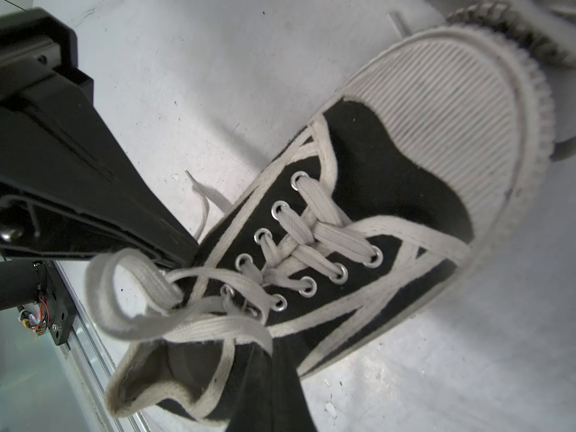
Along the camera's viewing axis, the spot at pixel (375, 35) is 13.8 cm out.
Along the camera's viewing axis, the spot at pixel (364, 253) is 10.2 cm out.
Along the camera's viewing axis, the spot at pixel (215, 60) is 19.0 cm out.
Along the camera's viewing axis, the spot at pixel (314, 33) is 15.3 cm out.
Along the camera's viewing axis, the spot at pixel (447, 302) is 12.7 cm out.
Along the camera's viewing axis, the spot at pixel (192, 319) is 9.9 cm out.
